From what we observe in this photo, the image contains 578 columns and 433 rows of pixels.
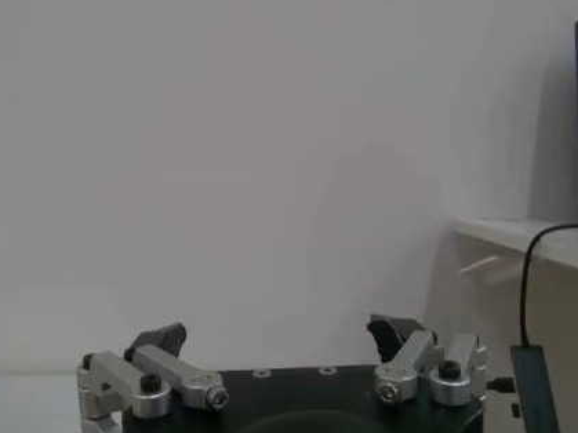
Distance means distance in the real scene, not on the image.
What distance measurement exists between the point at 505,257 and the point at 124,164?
0.508 m

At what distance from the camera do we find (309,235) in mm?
616

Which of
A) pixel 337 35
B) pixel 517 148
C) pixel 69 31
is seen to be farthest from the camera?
pixel 517 148

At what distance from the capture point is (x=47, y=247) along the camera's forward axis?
0.550m

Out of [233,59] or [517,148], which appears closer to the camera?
[233,59]

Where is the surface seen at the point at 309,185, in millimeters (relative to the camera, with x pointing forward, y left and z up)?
(609, -26, 41)

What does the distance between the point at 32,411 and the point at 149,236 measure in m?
0.237

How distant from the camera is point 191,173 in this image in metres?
0.577

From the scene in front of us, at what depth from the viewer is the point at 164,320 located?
59.1 centimetres

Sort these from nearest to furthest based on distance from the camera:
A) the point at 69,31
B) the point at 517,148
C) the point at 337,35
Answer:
1. the point at 69,31
2. the point at 337,35
3. the point at 517,148

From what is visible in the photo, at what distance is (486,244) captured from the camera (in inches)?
24.68

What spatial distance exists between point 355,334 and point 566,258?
29.7 cm

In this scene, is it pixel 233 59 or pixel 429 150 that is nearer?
pixel 233 59

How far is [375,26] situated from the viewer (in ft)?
1.981

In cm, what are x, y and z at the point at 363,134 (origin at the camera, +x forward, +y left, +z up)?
(61.6, -9.8, 10.9)

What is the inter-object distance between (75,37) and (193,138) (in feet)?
0.605

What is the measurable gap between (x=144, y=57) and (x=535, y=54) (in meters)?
0.529

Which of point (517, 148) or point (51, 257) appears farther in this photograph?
point (517, 148)

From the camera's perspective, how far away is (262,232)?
60.4 cm

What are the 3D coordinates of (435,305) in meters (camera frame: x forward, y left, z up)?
(0.659, -0.206, -0.126)

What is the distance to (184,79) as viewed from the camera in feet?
1.845

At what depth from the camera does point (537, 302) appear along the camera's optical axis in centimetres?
58.8

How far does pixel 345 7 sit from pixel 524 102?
0.285 meters
